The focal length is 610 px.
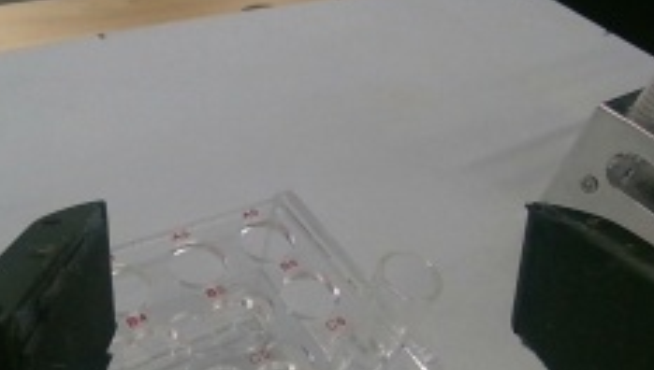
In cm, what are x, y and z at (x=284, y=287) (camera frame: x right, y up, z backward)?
(-1.3, -3.0, -17.8)

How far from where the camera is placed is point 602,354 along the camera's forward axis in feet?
0.277

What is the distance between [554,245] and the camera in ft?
0.311

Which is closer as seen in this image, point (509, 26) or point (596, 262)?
point (596, 262)

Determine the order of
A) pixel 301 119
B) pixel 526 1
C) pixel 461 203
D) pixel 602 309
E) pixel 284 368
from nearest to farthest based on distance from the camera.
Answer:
pixel 602 309
pixel 284 368
pixel 461 203
pixel 301 119
pixel 526 1

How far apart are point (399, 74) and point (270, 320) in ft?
0.970

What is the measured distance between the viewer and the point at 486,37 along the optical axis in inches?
19.79

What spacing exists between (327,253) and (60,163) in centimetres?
17.5

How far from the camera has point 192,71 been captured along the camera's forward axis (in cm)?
38.5

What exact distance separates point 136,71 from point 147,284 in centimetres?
23.6

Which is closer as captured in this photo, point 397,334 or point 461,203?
point 397,334

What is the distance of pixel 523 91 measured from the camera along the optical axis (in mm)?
448

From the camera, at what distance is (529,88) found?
454 mm

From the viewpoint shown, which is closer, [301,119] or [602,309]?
[602,309]

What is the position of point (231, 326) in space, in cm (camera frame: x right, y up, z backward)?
(-2.6, -3.9, -16.5)

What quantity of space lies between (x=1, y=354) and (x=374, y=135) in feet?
1.051

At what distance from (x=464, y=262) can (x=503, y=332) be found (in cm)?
4.1

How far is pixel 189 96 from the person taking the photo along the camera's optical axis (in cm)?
36.4

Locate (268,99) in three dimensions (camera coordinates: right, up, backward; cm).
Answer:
(-3.7, 5.2, -37.9)

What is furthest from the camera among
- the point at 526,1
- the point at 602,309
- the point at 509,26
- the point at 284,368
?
the point at 526,1

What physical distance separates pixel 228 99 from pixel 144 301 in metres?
0.222

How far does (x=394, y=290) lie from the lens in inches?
11.14

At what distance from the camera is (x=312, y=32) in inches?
17.99
